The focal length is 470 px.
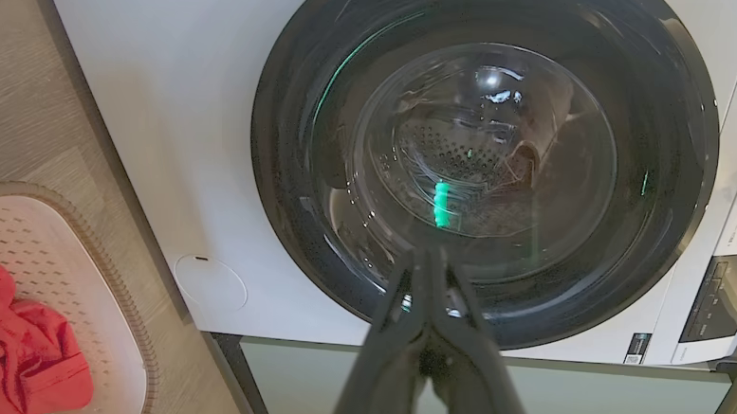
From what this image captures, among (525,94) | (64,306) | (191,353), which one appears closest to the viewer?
(525,94)

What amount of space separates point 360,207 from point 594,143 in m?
0.270

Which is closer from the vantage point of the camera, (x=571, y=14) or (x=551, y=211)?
(x=571, y=14)

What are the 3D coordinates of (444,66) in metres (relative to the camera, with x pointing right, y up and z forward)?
(0.076, 0.140, 0.458)

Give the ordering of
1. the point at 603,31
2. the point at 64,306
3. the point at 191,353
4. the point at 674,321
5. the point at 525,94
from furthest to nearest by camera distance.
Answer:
1. the point at 191,353
2. the point at 674,321
3. the point at 64,306
4. the point at 525,94
5. the point at 603,31

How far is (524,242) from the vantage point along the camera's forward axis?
1.782 feet

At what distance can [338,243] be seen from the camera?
22.38 inches

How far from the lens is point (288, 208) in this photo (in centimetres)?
55.0

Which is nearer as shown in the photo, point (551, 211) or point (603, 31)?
point (603, 31)

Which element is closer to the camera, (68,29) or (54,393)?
(54,393)

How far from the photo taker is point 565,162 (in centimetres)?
47.4

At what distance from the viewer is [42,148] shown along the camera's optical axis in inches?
22.05

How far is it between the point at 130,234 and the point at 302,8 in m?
0.433

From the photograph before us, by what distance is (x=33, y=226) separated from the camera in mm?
427

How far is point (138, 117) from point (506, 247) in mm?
461

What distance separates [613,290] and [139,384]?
521mm

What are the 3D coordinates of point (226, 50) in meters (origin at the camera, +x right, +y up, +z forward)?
(-0.144, 0.161, 0.501)

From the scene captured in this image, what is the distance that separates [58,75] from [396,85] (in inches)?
15.47

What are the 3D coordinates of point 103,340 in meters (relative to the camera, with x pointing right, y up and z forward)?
(-0.261, -0.134, 0.503)

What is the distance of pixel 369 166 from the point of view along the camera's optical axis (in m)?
0.541

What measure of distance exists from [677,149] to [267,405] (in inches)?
32.59

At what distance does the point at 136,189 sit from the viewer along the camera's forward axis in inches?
25.88

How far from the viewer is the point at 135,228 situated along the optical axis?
2.289 feet
